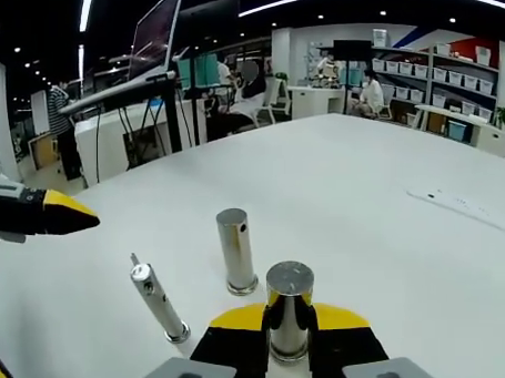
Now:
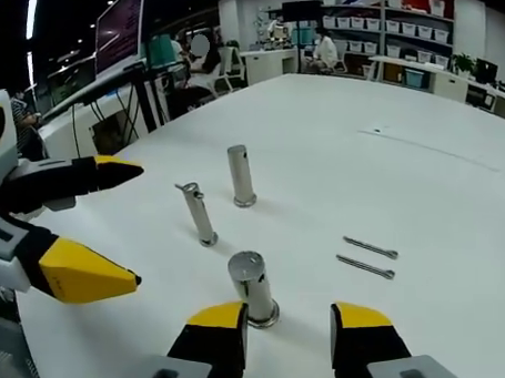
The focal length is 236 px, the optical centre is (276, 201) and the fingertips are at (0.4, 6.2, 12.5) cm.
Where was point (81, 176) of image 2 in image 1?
[27, 213]
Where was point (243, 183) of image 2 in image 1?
[242, 258]
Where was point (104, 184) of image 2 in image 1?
[53, 228]
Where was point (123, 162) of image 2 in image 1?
[73, 206]
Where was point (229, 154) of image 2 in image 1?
[218, 222]
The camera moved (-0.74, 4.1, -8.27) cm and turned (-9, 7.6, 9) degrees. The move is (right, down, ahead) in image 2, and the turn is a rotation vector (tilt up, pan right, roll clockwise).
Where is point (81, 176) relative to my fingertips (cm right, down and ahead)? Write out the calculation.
Match in image 1: (27, 213)
Lens distortion: too large to triangulate
Depth ≈ 14.7 cm
Right of the camera ≈ -16.4 cm
Down from the camera ≈ -2.1 cm
From the fingertips = (right, down, depth) - fingertips = (-16.4, -2.1, 14.7) - (0.4, 6.2, 12.5) = (-16.8, -8.3, 2.2) cm
Would the fingertips close on that exact spot? no
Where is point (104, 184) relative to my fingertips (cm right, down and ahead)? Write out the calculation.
Match in image 1: (53, 228)
Lens distortion: too large to triangulate
Depth ≈ 16.9 cm
Right of the camera ≈ -15.3 cm
Down from the camera ≈ -1.5 cm
From the fingertips = (right, down, depth) - fingertips = (-15.3, -1.5, 16.9) - (0.4, 6.2, 12.5) = (-15.7, -7.7, 4.4) cm
Would the fingertips close on that exact spot? no
